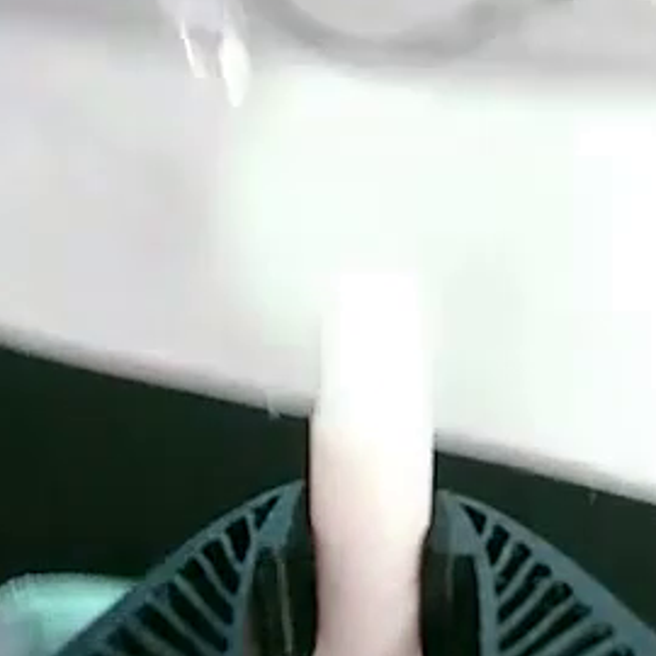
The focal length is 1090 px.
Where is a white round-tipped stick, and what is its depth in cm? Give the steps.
Location: (365, 642)
Edges: (320, 602), (419, 606)
Size in the image = sqrt((419 - 320)**2 + (606 - 602)**2) = 99 px
Actual size ~ 1.2 cm
Depth = focal length * actual size / size in the image = 1090 * 1.2 / 99 = 13.2 cm
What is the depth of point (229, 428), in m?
0.592
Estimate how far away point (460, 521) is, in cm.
12.8
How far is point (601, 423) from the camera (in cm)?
49.6
